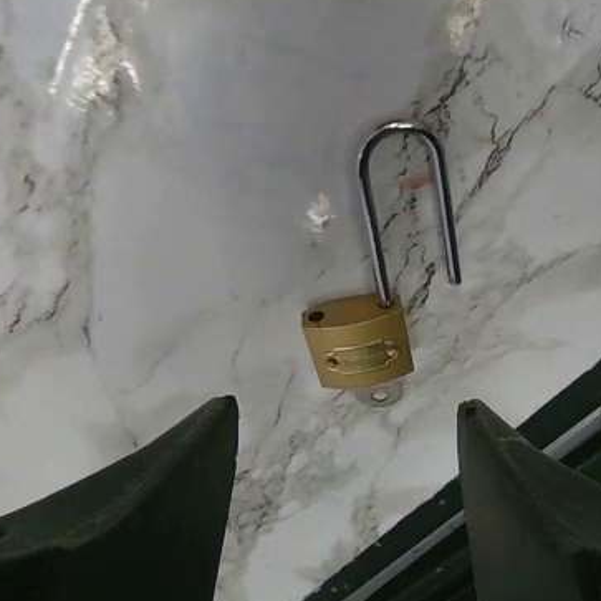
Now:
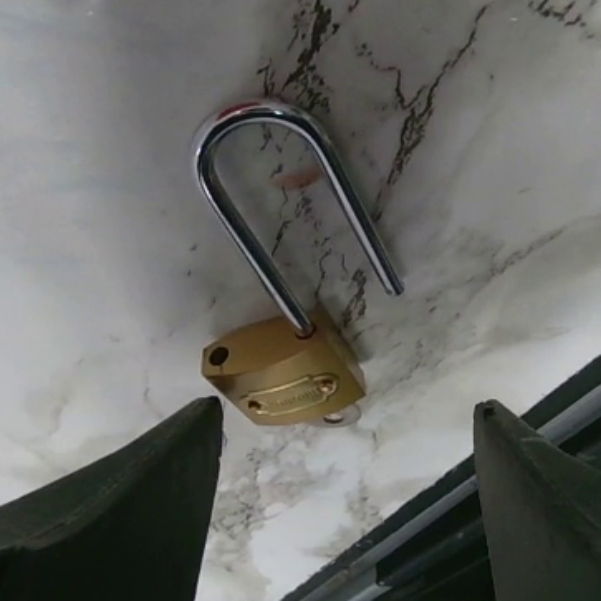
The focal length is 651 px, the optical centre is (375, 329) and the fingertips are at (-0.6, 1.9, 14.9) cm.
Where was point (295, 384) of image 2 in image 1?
[370, 345]
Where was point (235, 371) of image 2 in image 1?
[329, 327]
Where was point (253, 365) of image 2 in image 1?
[344, 323]
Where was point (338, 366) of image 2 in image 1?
[403, 337]
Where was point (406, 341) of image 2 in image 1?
[448, 335]
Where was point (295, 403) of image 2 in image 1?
[363, 364]
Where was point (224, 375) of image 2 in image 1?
[319, 329]
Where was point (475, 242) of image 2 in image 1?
[516, 252]
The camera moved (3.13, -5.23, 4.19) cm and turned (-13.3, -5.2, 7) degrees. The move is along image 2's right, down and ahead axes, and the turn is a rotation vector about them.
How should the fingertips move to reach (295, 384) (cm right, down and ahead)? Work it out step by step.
In image 1: (370, 345)
Lens distortion: small
With the camera's turn undone = (370, 345) rotated by (13.3, 5.2, -7) degrees = (422, 189)
Shift in y = 189 - 384 = -195 px
Pixels from centre = 189 - 329 = -140 px
Depth = (focal length × move down - pixels from centre × move ahead) / shift = (651 × (-5.23) - (-140) × 4.19) / (-195) = (-3404.73 - (-586.6)) / (-195) = -2818.13 / (-195) = 14.5 cm
Right of the camera = (x - centre x) × depth / focal length = (295 - 375) × 14.5 / 651 = -1.8 cm
Down from the camera = (y - centre y) × depth / focal length = (384 - 329) × 14.5 / 651 = 1.2 cm
From the fingertips = (right, down, depth) - fingertips = (-1.8, 1.2, 14.5) - (-0.6, 1.9, 14.9) = (-1.2, -0.7, -0.4) cm
Between the fingers? yes
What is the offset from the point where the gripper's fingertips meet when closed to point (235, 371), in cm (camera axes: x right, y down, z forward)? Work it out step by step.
In image 1: (329, 327)
Lens distortion: small
With the camera's turn undone = (329, 327) rotated by (13.3, 5.2, -7) degrees = (379, 176)
Shift in y = 176 - 371 = -195 px
Pixels from centre = 176 - 329 = -153 px
Depth = (focal length × move down - pixels from centre × move ahead) / shift = (651 × (-5.23) - (-153) × 4.19) / (-195) = (-3404.73 - (-641.07)) / (-195) = -2763.66 / (-195) = 14.2 cm
Right of the camera = (x - centre x) × depth / focal length = (235 - 375) × 14.2 / 651 = -3.1 cm
Down from the camera = (y - centre y) × depth / focal length = (371 - 329) × 14.2 / 651 = 0.9 cm
From the fingertips = (right, down, depth) - fingertips = (-3.1, 0.9, 14.2) - (-0.6, 1.9, 14.9) = (-2.5, -1.0, -0.7) cm
Between the fingers? maybe
